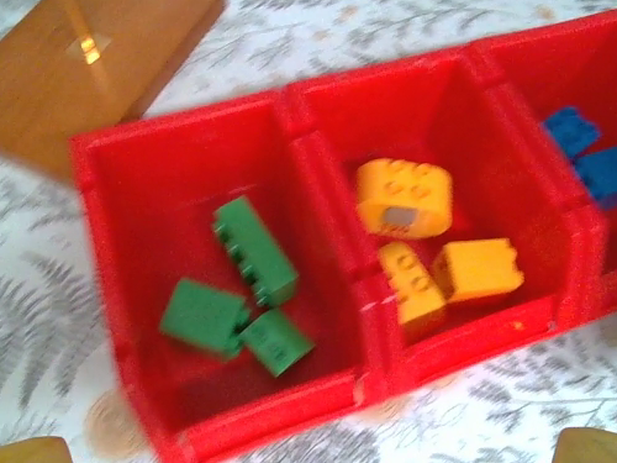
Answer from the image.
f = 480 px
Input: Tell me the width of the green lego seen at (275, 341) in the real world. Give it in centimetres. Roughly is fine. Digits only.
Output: 3
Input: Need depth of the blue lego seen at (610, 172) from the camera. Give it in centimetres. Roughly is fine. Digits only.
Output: 32
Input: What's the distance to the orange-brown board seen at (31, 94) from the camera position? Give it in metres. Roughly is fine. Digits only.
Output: 0.34
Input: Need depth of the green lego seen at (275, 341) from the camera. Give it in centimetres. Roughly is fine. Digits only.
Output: 26
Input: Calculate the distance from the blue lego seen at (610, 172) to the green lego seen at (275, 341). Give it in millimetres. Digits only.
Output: 251
